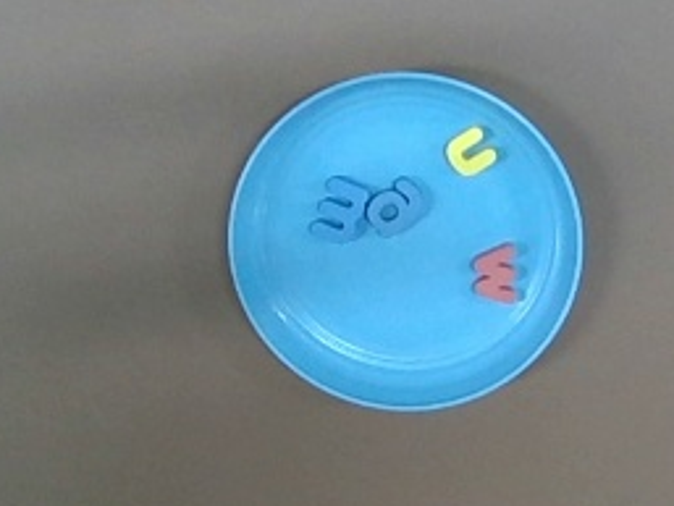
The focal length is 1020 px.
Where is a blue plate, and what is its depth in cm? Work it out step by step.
Position in the image: (310, 310)
Endpoints: (229, 242), (583, 242)
Size in pixels = 583 - 229 = 354 px
Physical size ≈ 19.9 cm
Distance from the camera = focal length * physical size / size in pixels = 1020 * 19.9 / 354 = 57.3 cm
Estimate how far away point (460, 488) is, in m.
0.632
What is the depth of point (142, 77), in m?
0.572
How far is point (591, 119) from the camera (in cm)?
57.5
